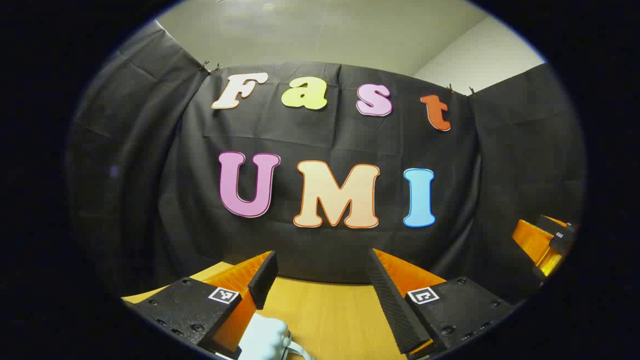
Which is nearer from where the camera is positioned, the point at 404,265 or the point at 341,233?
the point at 404,265

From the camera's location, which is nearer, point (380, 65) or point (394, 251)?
point (394, 251)

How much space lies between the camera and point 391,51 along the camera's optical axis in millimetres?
1654

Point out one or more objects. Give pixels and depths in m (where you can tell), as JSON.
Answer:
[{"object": "black cloth wall", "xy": [330, 136], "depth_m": 0.718}, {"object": "wooden bench", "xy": [330, 317]}]

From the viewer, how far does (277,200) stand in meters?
0.680

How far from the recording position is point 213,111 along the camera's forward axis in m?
0.731

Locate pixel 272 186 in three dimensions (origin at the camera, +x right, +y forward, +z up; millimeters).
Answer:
(-191, 686, -29)

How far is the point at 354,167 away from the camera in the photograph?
0.684 metres

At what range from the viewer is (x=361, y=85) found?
769mm

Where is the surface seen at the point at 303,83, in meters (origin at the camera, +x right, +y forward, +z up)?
(-0.089, 0.773, 0.559)

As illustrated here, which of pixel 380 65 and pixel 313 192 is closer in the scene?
pixel 313 192

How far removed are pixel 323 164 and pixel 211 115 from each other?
655 mm

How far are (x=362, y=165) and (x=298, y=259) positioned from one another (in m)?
0.518

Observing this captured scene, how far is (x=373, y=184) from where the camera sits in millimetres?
674

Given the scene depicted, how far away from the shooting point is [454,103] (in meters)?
0.792

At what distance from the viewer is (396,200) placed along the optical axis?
0.676 meters

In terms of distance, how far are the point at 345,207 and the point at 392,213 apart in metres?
0.202

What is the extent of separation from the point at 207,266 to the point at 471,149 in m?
1.562
